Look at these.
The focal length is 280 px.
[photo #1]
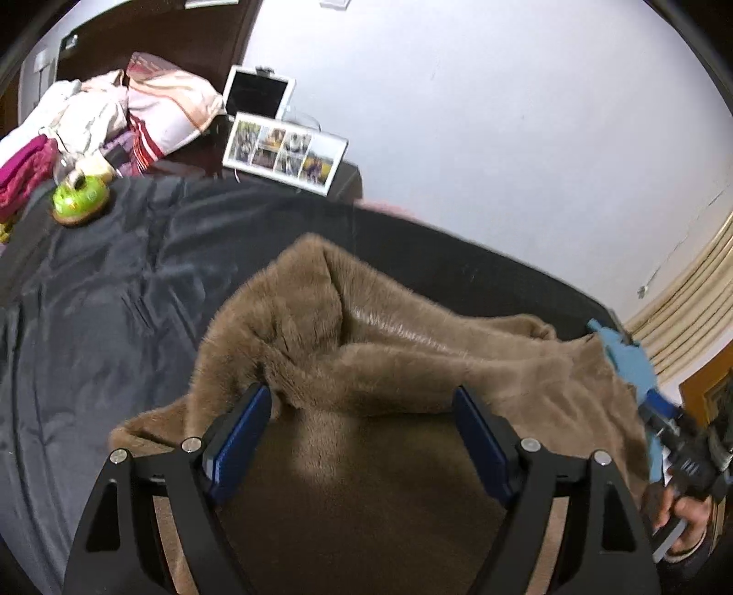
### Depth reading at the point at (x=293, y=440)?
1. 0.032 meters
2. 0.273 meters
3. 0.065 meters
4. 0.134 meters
4

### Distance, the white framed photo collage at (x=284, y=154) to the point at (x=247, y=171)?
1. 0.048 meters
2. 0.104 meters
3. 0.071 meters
2

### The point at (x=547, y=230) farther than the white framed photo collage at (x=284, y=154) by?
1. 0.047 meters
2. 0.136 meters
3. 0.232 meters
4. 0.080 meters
3

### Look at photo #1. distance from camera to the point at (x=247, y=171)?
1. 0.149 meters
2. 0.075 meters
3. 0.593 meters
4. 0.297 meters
3

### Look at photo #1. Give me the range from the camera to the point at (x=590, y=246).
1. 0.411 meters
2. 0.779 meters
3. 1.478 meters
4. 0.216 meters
2

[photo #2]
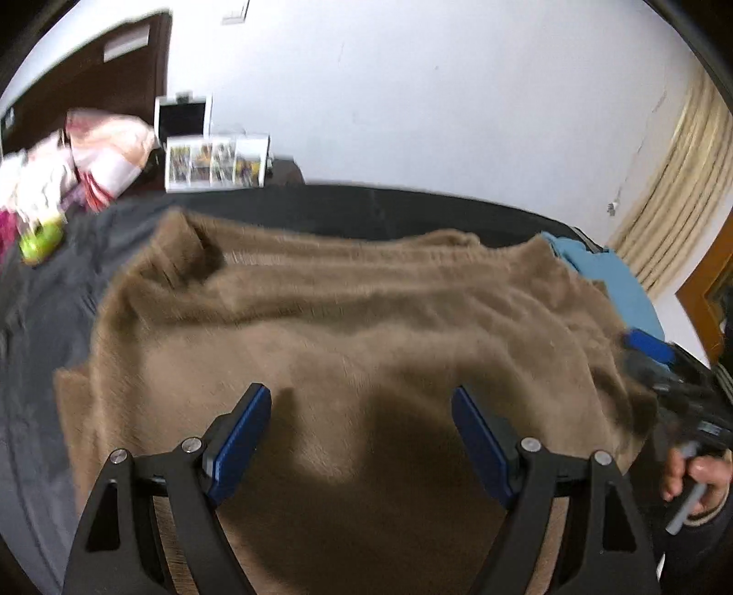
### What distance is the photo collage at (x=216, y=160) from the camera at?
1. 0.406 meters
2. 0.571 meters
2

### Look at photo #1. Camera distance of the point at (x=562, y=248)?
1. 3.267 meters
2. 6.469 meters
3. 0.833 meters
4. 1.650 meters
3

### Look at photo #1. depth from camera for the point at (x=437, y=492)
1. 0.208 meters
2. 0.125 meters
2

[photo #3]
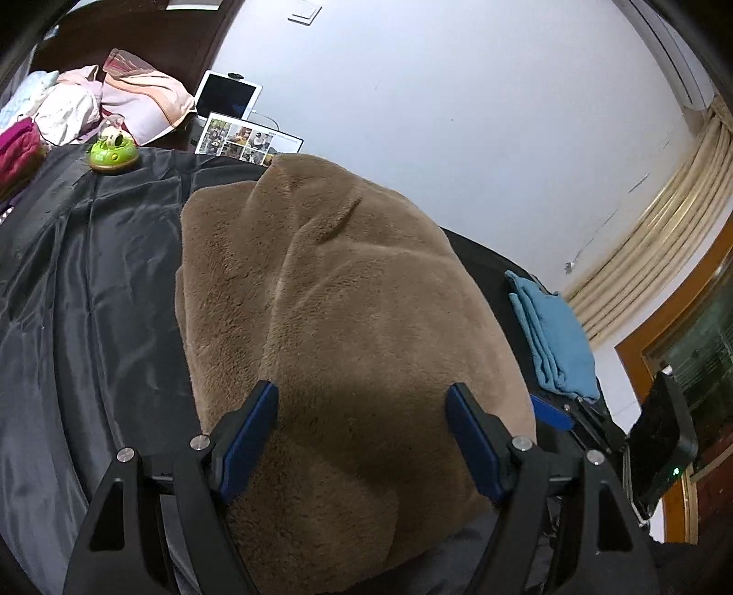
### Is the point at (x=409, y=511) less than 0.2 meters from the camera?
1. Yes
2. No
1

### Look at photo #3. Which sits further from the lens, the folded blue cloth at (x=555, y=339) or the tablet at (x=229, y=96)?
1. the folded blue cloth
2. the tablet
2

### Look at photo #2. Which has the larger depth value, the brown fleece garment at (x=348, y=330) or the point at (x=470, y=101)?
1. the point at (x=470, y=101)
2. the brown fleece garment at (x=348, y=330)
1

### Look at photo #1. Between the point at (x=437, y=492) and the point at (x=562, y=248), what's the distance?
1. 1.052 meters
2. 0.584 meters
1

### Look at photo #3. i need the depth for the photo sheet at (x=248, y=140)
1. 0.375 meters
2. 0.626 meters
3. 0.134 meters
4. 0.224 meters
2

